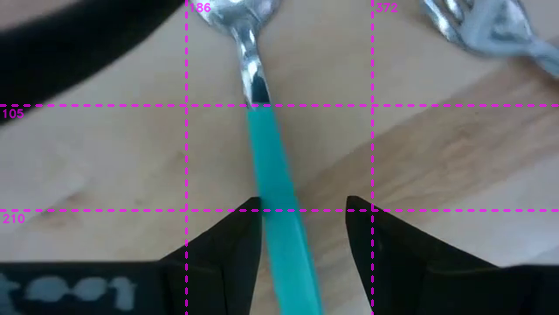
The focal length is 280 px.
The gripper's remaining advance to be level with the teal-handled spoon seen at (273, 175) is 0.8 centimetres.
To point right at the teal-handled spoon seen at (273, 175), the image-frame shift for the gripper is up.
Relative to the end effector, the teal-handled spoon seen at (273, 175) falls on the left.
